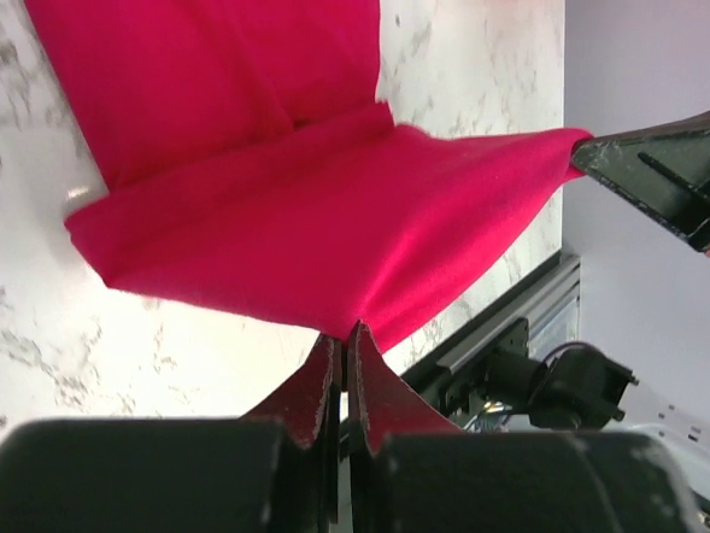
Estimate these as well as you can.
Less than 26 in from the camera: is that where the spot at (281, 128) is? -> yes
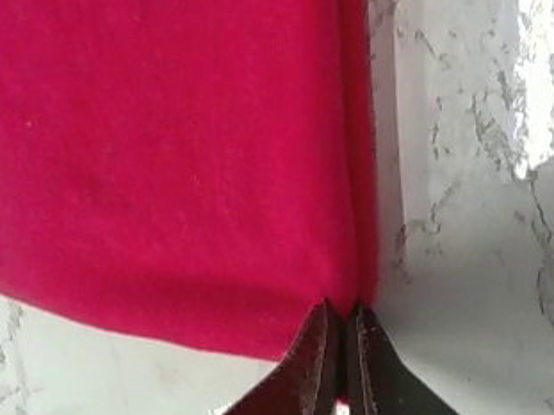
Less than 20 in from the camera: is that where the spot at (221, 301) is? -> yes
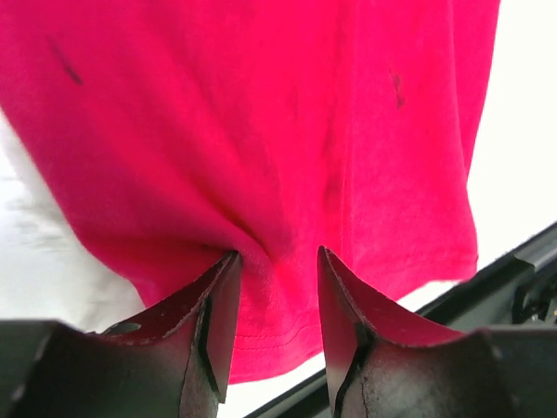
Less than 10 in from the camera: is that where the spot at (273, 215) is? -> yes
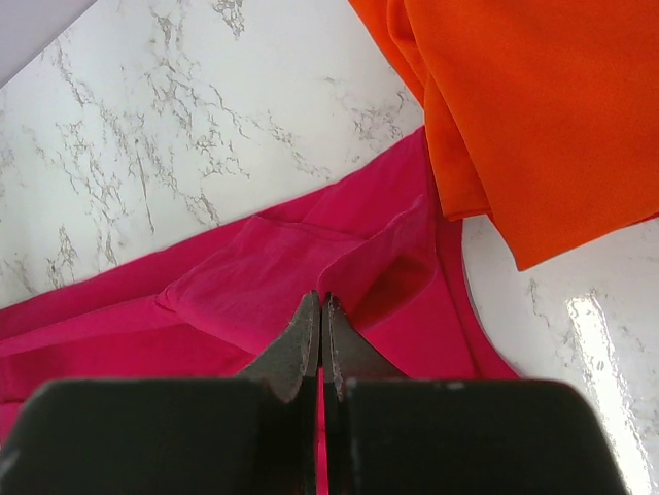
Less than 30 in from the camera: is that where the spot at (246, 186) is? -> yes
